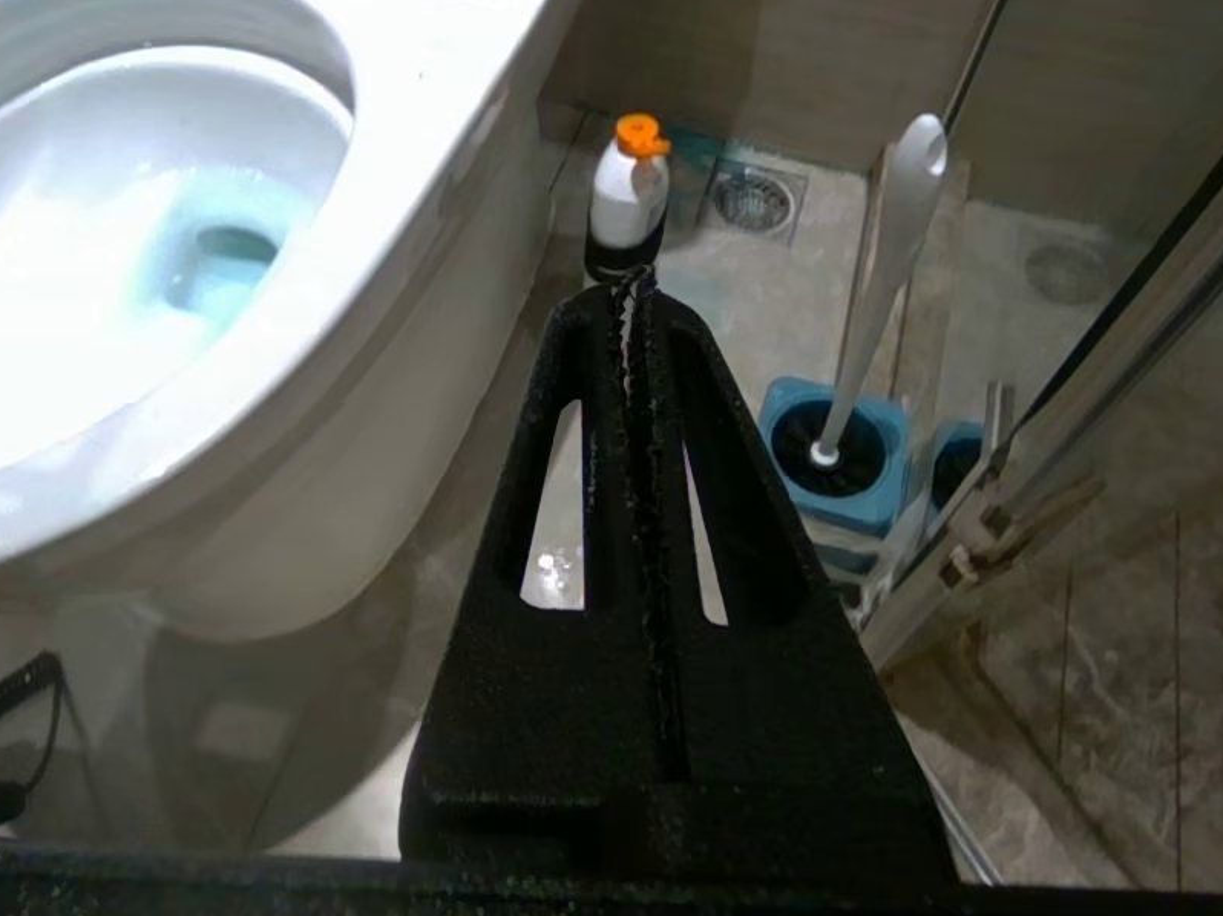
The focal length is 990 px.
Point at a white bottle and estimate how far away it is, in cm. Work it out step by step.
Location: (632, 172)
Edges: (593, 194), (668, 203)
Size in pixels = sqrt((668 - 593)**2 + (203 - 194)**2) = 76 px
Real size ~ 6.0 cm
Depth = focal length * real size / size in pixels = 990 * 6.0 / 76 = 78.2 cm
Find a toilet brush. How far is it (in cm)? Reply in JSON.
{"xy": [836, 432], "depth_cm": 66.6}
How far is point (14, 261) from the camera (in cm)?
63.9
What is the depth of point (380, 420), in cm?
73.3
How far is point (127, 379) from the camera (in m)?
0.640
